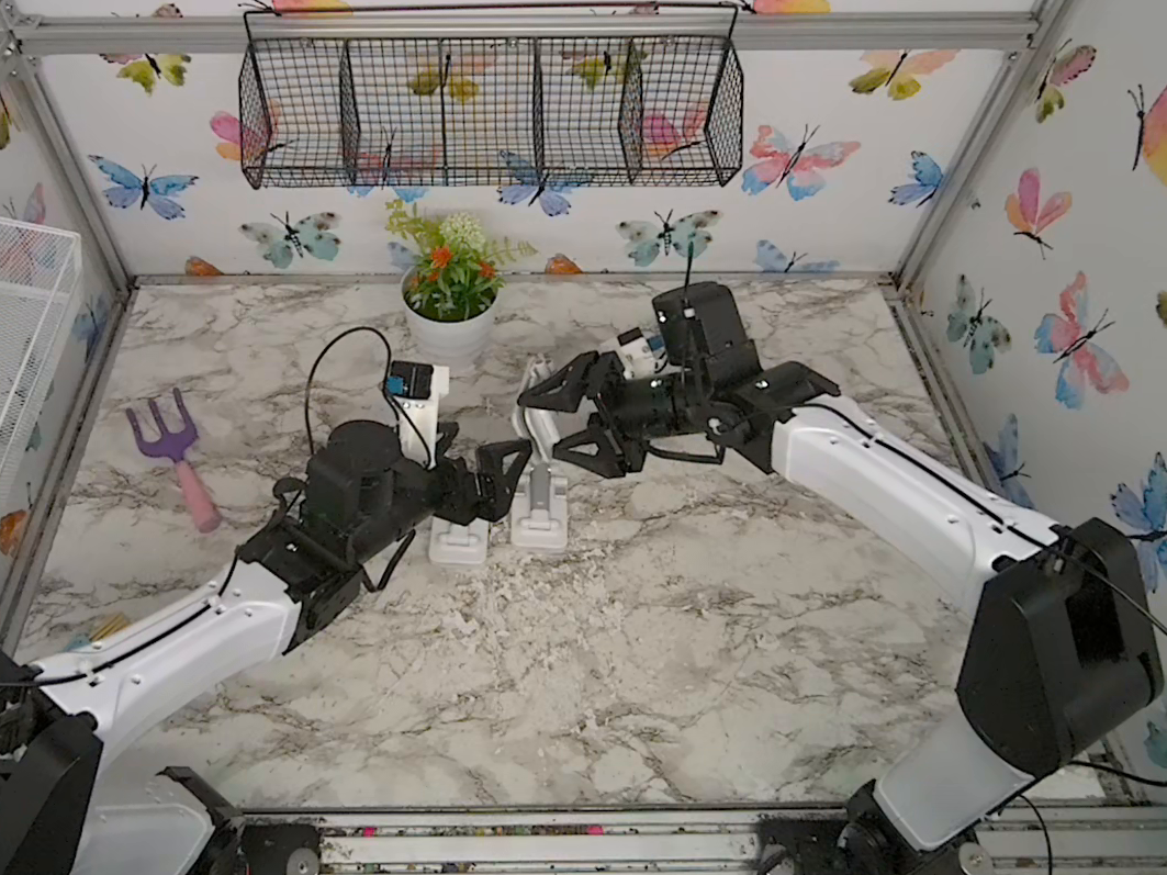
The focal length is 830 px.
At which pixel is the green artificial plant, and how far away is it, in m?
(459, 278), 0.983 m
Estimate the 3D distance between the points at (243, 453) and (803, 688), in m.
0.696
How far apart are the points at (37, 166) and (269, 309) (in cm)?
34.7
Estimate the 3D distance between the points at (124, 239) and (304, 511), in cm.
74.5
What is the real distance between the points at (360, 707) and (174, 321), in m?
0.620
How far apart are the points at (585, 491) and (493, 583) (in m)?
0.164
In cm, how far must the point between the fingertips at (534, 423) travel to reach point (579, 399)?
8.3
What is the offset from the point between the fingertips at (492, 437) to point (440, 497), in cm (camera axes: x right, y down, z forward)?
-4.7, 4.5, -8.6
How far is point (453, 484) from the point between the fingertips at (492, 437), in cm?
10.9
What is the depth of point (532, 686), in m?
0.865
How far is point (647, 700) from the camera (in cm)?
85.6
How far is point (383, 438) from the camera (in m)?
0.647
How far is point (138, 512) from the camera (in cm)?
99.5
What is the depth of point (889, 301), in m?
1.229
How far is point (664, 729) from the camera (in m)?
0.839
